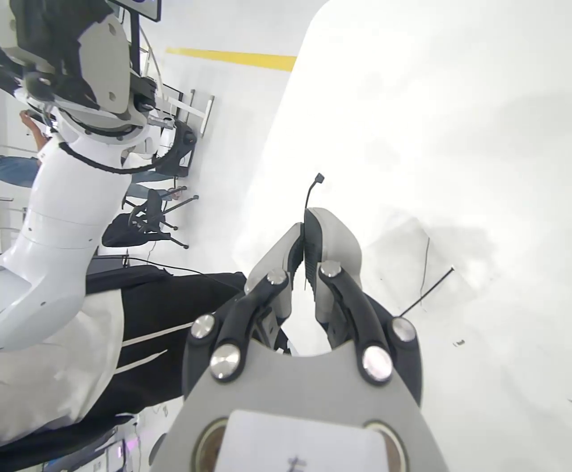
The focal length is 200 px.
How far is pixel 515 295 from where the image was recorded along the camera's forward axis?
190 millimetres

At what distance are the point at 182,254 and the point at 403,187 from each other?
287.9cm

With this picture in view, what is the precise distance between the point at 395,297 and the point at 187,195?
2918 millimetres

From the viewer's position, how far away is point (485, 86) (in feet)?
0.72

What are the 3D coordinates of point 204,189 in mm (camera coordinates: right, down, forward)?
(-1148, -368, 2314)

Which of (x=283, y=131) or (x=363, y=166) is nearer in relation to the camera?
(x=363, y=166)

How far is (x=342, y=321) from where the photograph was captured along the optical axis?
75 millimetres

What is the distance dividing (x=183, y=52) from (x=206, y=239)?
3031 millimetres

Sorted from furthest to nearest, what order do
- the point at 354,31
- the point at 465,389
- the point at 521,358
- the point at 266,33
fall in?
1. the point at 266,33
2. the point at 354,31
3. the point at 465,389
4. the point at 521,358

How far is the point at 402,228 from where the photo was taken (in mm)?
259

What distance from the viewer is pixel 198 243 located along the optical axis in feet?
7.58

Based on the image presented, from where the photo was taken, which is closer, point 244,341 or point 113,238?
point 244,341

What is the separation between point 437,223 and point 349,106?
0.23 metres

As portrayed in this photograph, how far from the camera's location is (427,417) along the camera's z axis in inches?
8.93

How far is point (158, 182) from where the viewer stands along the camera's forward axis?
2852mm

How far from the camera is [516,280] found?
0.19m

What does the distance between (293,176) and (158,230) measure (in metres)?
2.48

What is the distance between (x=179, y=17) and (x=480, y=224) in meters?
5.08

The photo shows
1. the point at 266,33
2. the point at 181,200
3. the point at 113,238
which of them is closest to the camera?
the point at 266,33

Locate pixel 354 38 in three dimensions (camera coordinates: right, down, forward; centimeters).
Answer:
(8.6, -30.8, 33.6)

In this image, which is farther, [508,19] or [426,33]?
[426,33]

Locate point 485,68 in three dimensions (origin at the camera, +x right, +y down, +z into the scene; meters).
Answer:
(0.202, -0.169, 0.220)

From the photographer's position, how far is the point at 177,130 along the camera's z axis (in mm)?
2383
